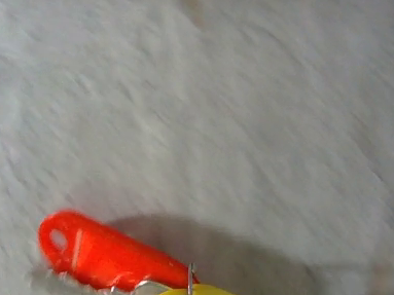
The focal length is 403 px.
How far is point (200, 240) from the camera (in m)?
0.108
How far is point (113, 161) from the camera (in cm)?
11.3
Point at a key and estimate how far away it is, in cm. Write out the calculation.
Location: (102, 254)
Edge pixels: (98, 289), (124, 233)
Size in pixels = sqrt((124 - 98)^2 + (289 - 233)^2) = 62 px
Physical size ≈ 1.8 cm
Distance = focal length * physical size / size in pixels = 403 * 1.8 / 62 = 11.7 cm
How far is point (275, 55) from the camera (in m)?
0.107
